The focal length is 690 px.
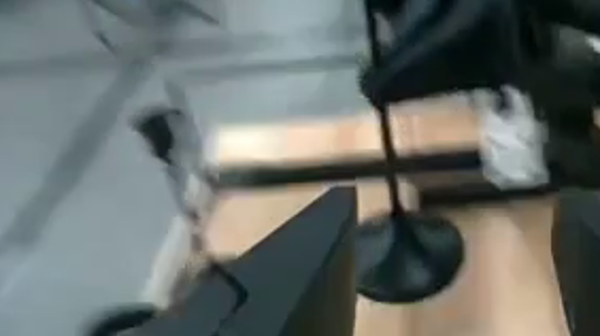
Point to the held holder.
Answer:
[390, 162]

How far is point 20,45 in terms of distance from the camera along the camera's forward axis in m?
3.56

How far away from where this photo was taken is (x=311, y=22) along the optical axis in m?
3.13

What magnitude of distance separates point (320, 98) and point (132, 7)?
4.231 ft

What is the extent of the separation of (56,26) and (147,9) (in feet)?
1.93

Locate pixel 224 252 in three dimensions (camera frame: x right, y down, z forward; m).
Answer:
(-0.063, 0.072, 0.630)

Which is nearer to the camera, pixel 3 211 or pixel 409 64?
pixel 409 64

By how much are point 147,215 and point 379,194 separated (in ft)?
5.50

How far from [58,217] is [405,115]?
178.5cm

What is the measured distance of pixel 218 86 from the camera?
2.82 meters

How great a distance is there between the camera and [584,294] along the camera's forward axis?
0.296 ft

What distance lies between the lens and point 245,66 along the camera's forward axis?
2913 millimetres

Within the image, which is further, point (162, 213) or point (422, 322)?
point (162, 213)

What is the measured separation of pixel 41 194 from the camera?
2.45 meters

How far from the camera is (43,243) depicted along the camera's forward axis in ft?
7.33

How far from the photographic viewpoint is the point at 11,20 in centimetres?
385.6

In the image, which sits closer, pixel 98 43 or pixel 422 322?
pixel 422 322

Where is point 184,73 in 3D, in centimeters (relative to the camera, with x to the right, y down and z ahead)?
(-48.1, -40.6, 298.6)
